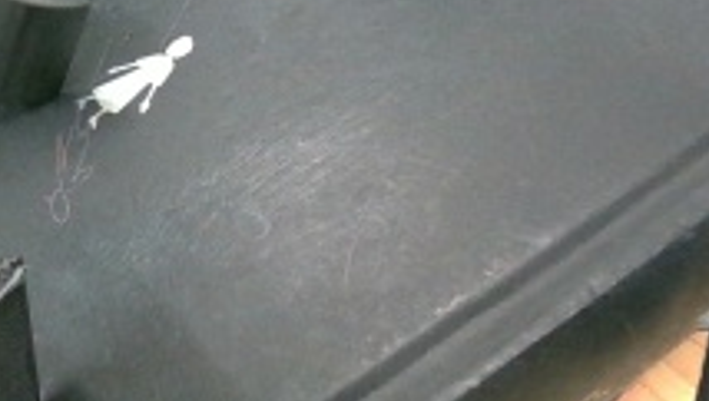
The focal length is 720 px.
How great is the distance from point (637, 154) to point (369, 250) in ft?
0.122

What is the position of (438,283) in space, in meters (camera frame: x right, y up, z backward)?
(0.010, -0.010, -0.091)

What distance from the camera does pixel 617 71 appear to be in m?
0.105

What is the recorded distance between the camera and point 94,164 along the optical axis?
0.117 m

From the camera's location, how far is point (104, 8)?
0.150 metres

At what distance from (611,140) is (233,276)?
5.4 cm

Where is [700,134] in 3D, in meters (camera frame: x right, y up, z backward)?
(0.045, 0.008, -0.097)

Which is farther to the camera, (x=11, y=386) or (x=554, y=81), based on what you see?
(x=554, y=81)

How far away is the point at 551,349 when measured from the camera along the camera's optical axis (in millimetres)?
86

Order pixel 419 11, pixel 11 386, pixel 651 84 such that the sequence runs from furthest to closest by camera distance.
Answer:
pixel 419 11 > pixel 651 84 > pixel 11 386

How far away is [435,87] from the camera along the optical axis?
4.35 inches

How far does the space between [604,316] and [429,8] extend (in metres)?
0.062

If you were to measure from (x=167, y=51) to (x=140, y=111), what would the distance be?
16 mm

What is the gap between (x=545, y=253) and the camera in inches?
3.57

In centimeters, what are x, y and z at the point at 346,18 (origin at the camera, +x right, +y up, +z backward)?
(-0.2, 3.2, -12.8)

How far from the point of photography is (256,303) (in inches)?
3.66

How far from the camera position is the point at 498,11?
12.0cm

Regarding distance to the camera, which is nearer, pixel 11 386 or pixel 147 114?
pixel 11 386

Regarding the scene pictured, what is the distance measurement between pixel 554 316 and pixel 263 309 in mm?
36

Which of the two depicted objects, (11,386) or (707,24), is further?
(707,24)

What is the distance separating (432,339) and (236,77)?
0.199 feet

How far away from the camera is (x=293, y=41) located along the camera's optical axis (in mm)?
127

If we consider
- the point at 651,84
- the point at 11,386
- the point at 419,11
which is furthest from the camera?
the point at 419,11
